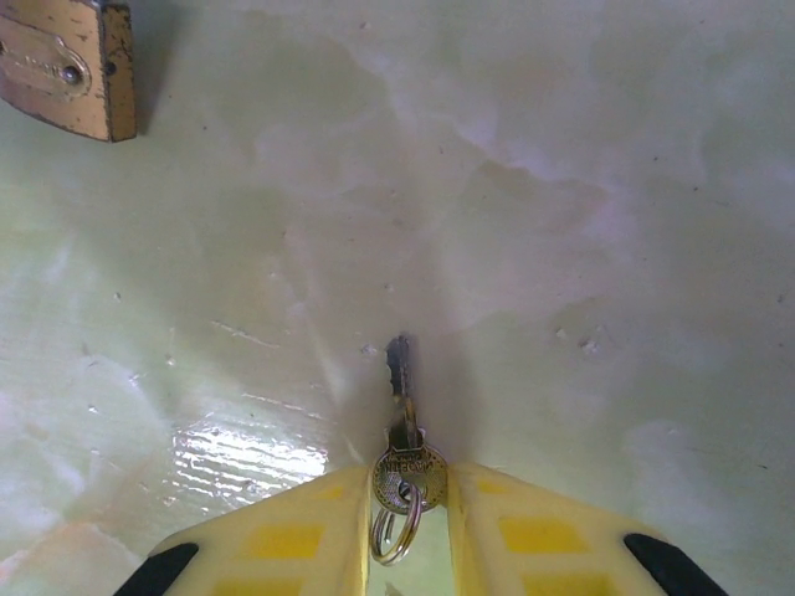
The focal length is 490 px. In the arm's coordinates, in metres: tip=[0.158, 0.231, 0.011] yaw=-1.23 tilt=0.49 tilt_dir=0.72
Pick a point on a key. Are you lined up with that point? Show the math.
Key: at (410, 462)
Going straight down, the gripper lands at: (410, 487)
Offset right in the picture ≈ 0.000 m
Offset up in the picture ≈ 0.004 m
Picture right, in the arm's axes = (cos(yaw), sin(yaw)) = (cos(-1.23), sin(-1.23)) = (0.334, -0.942)
Picture up, in the arm's axes = (-sin(yaw), cos(yaw)) = (0.942, 0.334)
Move = offset right * picture right + offset up * picture up = 0.000 * (0.334, -0.942) + 0.004 * (0.942, 0.334) = (0.004, 0.001) m
Target = tip + move = (0.158, 0.231) + (0.004, 0.001) = (0.162, 0.232) m
Distance to move = sqrt(0.004^2 + 0.001^2) = 0.004 m
Lined up (within 0.02 m)? 0.004 < 0.02, so yes
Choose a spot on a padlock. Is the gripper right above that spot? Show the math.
Padlock: at (65, 49)
Going straight down, the gripper lands at: (410, 487)
Offset right in the picture ≈ -0.059 m
Offset up in the picture ≈ 0.085 m
Picture right, in the arm's axes = (cos(yaw), sin(yaw)) = (cos(-1.23), sin(-1.23)) = (0.334, -0.942)
Picture up, in the arm's axes = (-sin(yaw), cos(yaw)) = (0.942, 0.334)
Move = offset right * picture right + offset up * picture up = -0.059 * (0.334, -0.942) + 0.085 * (0.942, 0.334) = (0.060, 0.084) m
Target = tip + move = (0.158, 0.231) + (0.060, 0.084) = (0.218, 0.315) m
Distance to move = sqrt(0.060^2 + 0.084^2) = 0.103 m
Lined up (within 0.02 m)? 0.103 >= 0.02, so no
